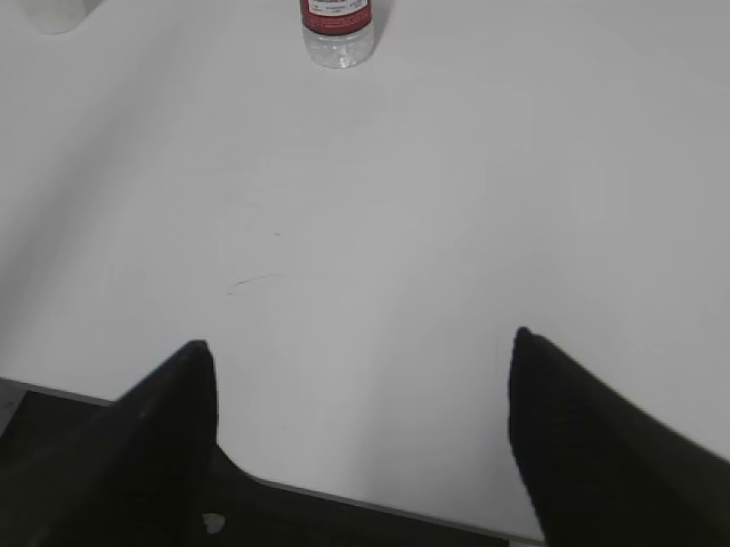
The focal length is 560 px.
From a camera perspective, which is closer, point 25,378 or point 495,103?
point 25,378

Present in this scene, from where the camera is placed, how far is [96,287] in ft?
1.25

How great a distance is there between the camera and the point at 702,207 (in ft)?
1.32

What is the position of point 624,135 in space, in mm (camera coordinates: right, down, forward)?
(203, -93, 445)

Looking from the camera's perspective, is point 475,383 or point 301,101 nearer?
point 475,383

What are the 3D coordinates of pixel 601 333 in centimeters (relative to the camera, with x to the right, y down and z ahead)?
(14.6, 5.0, 35.1)

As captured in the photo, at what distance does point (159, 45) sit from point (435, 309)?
376 millimetres

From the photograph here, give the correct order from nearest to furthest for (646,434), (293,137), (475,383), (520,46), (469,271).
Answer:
(646,434), (475,383), (469,271), (293,137), (520,46)

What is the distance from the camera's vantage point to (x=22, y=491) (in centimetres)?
6.7

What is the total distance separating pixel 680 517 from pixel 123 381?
0.34 metres

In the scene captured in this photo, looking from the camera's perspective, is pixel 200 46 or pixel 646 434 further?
pixel 200 46

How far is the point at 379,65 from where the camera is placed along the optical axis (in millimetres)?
506

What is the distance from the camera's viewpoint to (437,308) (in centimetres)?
36.4

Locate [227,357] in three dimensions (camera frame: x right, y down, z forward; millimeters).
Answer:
(-88, 66, 350)

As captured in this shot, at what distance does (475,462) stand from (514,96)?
1.002ft

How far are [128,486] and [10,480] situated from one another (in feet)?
0.05

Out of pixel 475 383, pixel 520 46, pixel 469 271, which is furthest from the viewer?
pixel 520 46

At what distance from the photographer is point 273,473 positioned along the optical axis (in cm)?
31.1

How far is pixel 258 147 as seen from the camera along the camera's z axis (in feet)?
1.48

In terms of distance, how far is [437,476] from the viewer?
1.005 feet

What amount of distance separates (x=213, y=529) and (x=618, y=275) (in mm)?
290

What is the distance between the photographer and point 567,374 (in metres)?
0.10

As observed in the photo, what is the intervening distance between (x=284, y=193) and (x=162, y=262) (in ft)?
0.33
